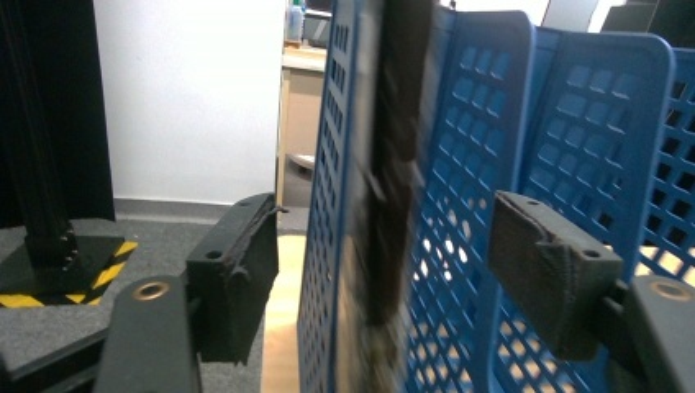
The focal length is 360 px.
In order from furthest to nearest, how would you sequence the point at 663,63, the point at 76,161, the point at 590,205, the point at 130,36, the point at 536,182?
the point at 130,36, the point at 76,161, the point at 536,182, the point at 590,205, the point at 663,63

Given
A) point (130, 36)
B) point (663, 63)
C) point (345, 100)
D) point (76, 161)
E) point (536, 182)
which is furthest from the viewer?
point (130, 36)

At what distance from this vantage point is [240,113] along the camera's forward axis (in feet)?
4.493

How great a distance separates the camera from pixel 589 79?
8.98 inches

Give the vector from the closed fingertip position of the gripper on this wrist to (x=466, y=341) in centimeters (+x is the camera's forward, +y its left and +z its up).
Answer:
(8.8, -5.7, -7.6)

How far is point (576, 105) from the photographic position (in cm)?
23.7

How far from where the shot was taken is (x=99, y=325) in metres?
0.996

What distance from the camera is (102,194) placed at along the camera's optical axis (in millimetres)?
1173

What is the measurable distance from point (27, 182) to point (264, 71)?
806 mm

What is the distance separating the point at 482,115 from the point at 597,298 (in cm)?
15.0

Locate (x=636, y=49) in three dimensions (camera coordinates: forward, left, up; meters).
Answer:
(0.198, -0.163, 0.082)

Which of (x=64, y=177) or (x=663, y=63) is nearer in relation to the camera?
(x=663, y=63)

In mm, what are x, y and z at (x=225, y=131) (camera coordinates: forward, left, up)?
(1393, 480, 252)

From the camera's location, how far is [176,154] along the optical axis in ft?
4.626

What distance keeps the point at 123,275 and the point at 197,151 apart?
0.527 metres

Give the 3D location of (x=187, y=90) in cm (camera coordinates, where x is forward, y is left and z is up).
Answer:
(130.4, 59.0, 38.8)

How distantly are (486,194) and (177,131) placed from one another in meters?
1.406

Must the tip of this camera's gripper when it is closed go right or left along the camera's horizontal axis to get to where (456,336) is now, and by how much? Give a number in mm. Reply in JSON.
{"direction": "right", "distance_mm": 54}

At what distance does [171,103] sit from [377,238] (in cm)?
144.7

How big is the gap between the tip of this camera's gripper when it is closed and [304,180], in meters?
1.907

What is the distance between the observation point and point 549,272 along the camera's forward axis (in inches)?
2.96

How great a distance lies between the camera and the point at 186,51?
4.081ft

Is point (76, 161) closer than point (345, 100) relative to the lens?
No

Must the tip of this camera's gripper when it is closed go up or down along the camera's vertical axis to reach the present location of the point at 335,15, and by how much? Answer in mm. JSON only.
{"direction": "up", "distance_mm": 110}

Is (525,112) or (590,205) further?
(590,205)

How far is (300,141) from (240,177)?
298 millimetres

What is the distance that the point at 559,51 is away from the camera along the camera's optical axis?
251 mm
